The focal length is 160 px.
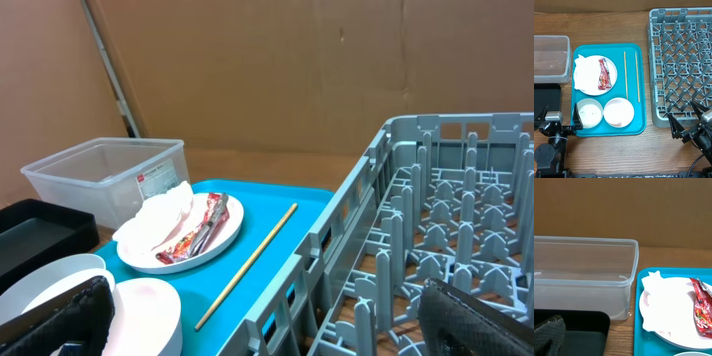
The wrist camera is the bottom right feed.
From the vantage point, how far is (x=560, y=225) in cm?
64.4

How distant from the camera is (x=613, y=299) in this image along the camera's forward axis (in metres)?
0.272

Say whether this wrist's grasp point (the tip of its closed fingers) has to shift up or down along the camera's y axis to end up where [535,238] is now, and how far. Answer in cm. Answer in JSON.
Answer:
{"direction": "up", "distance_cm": 10.5}

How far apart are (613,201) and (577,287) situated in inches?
15.40

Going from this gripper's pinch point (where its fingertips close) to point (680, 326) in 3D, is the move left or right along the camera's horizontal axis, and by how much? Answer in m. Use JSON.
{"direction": "right", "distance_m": 0.093}

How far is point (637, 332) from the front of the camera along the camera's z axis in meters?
0.267

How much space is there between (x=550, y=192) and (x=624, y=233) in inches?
11.30

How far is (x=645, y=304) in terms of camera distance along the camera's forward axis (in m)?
0.312

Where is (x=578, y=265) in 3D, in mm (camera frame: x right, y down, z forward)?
(-117, -3, 449)

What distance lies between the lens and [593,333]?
28.2 cm

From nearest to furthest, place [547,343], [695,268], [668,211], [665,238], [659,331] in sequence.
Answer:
[547,343], [659,331], [695,268], [668,211], [665,238]

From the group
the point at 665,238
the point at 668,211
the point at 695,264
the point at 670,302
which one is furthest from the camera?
the point at 665,238

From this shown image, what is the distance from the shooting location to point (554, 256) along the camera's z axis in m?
0.445

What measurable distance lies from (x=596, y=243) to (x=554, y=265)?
0.139m

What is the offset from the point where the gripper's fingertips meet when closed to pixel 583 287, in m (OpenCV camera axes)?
(-0.071, -0.001, 0.166)

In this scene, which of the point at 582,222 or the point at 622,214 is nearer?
the point at 622,214

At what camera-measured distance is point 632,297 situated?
36.3cm

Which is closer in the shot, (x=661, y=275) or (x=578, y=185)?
(x=661, y=275)

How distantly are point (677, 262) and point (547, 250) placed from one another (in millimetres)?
375

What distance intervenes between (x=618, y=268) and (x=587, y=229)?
0.271 m

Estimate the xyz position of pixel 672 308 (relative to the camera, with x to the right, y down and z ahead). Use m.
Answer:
(0.100, 0.084, 0.317)

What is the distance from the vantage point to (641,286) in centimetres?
38.5

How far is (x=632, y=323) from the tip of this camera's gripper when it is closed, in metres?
0.218

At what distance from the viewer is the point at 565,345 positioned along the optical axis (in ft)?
0.875

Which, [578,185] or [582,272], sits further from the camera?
[578,185]

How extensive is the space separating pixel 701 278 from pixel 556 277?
1.260 ft

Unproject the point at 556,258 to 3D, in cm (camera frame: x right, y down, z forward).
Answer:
(-17.4, -2.1, 44.7)
